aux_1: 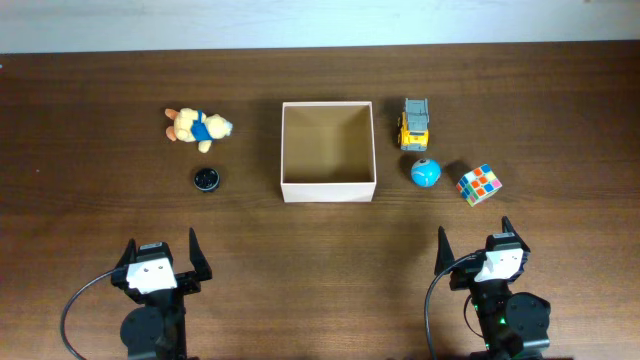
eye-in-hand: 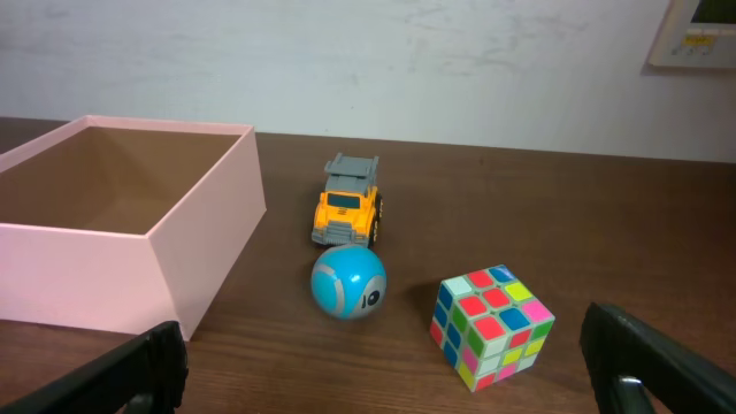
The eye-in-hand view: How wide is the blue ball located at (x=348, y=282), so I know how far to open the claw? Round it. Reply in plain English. Roughly 0.06 meters.
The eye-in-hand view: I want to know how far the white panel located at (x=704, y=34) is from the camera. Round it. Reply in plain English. About 0.49 meters.
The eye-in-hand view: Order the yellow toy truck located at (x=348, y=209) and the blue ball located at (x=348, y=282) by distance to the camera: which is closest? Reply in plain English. Looks like the blue ball.
